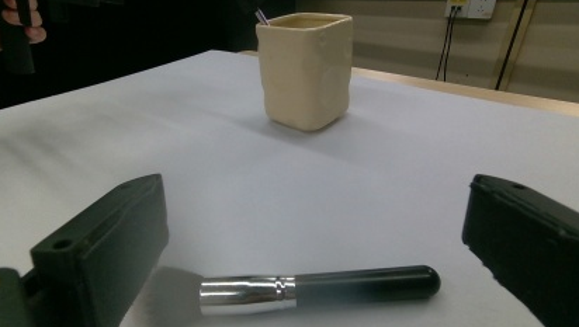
- please estimate depth for the point at (388, 39)
A) 73.4 centimetres
B) 146.8 centimetres
C) 36.7 centimetres
- B)
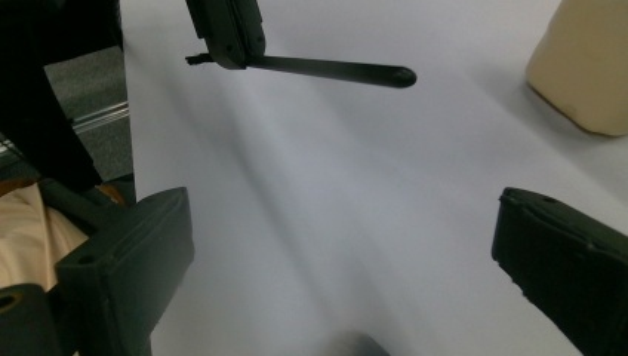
- please estimate depth for the point at (408, 177)
A) 43.5 centimetres
B) 21.2 centimetres
- B)
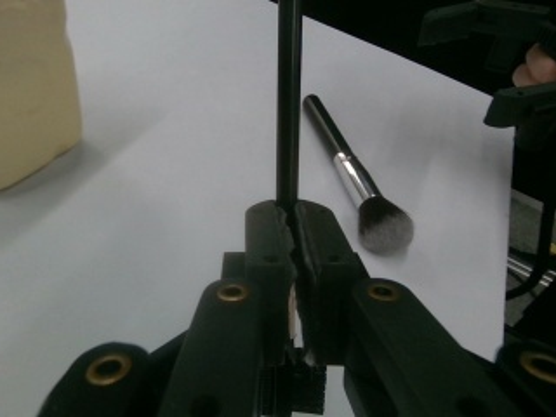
- please estimate depth for the point at (125, 275)
A) 78.5 centimetres
B) 19.9 centimetres
C) 39.5 centimetres
- B)
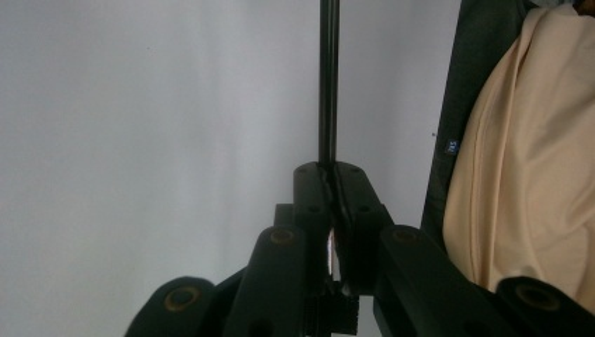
- please estimate depth for the point at (388, 198)
A) 28.2 centimetres
B) 17.9 centimetres
C) 11.3 centimetres
- B)
